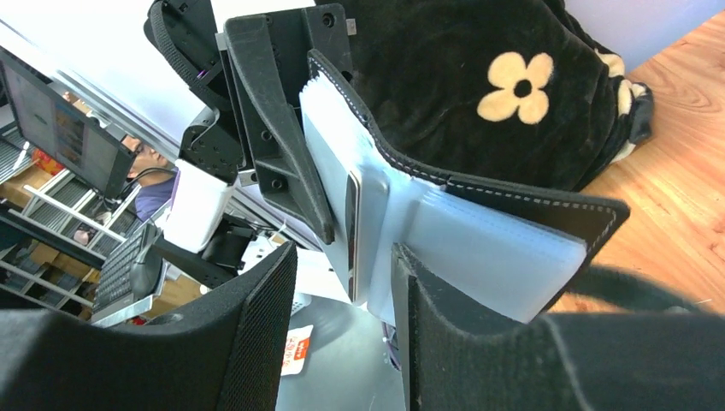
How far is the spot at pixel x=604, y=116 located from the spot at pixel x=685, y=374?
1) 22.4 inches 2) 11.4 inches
1)
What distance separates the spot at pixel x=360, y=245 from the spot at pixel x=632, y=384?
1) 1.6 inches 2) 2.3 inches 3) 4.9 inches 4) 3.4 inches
3)
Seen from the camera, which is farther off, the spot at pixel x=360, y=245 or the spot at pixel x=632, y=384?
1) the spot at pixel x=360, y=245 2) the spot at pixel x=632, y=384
1)
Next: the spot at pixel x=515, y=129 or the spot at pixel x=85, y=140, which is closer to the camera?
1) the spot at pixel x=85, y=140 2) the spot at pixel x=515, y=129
2)
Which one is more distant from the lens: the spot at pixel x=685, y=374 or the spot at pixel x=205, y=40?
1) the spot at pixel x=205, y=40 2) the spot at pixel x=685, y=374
1)
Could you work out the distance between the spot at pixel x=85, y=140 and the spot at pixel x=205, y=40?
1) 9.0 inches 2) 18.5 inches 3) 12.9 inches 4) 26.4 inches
2)
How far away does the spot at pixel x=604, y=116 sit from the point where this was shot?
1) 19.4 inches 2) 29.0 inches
1)
